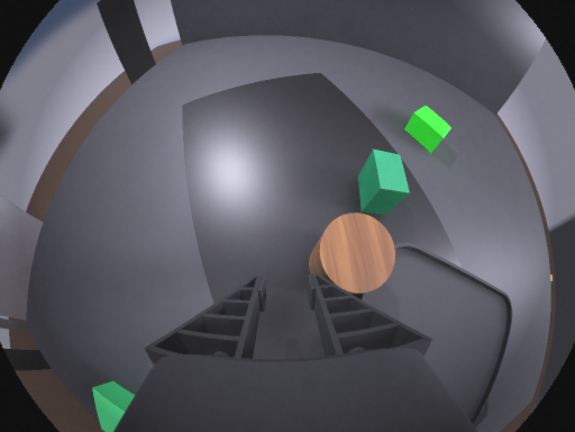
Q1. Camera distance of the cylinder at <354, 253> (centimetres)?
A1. Its depth is about 11.7 centimetres.

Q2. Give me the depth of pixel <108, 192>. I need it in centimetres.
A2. Looks like 19.3 centimetres.

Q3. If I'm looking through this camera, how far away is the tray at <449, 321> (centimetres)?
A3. It's roughly 13.7 centimetres from the lens.

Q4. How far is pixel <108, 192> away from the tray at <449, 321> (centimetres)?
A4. ~45.7 centimetres

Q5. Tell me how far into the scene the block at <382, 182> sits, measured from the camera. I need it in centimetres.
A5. Close to 14.7 centimetres.

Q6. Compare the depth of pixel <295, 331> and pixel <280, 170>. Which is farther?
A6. Pixel <280, 170> lies farther out.

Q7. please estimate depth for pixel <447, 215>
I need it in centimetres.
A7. 18.9 centimetres.

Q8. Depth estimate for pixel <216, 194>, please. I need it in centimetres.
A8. 19.2 centimetres from the camera.

